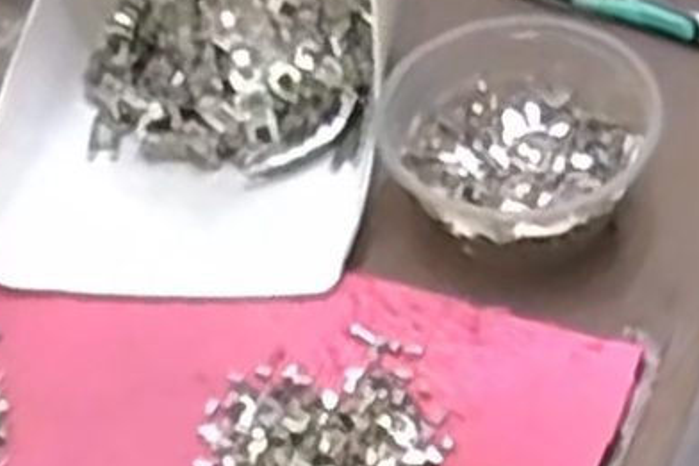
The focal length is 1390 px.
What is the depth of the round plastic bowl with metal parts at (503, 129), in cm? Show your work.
Endpoints: (376, 125), (663, 125)
True size ≈ 11.1 cm
Size in the image = 663 - 376 = 287 px
Depth = focal length · true size / size in the image = 1390 · 11.1 / 287 = 53.8 cm
